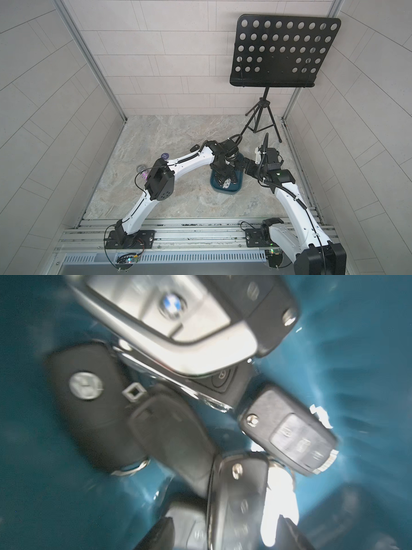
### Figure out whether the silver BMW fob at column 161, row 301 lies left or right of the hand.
left

